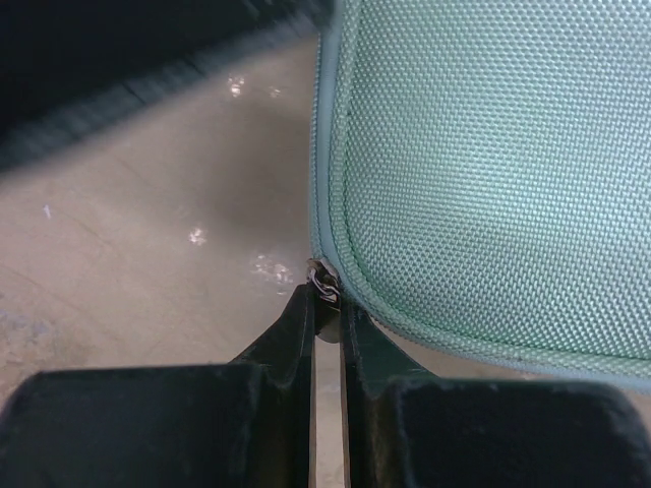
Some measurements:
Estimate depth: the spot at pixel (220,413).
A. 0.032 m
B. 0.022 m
A
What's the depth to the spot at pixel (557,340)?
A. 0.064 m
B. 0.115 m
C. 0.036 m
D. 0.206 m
B
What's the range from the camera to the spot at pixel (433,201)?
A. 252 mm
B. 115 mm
B
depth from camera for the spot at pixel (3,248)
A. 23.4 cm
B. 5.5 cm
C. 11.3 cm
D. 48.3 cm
A
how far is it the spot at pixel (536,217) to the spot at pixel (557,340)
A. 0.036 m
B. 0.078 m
A
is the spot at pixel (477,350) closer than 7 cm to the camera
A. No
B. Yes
A
